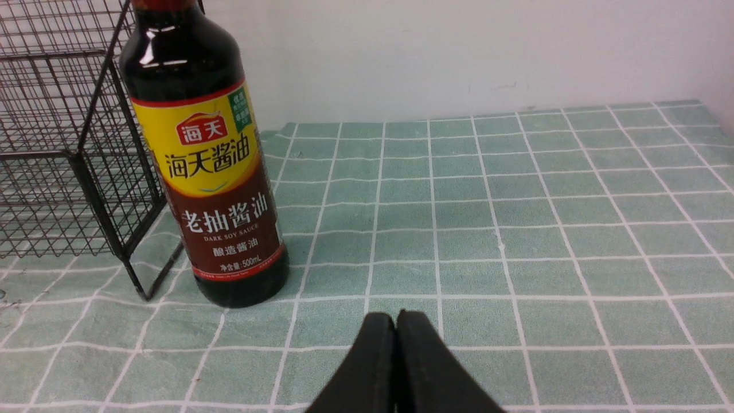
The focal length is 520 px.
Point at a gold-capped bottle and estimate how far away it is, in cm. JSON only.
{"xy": [179, 61], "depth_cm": 25.7}
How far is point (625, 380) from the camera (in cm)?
32.3
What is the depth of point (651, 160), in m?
0.510
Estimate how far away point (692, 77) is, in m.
0.583
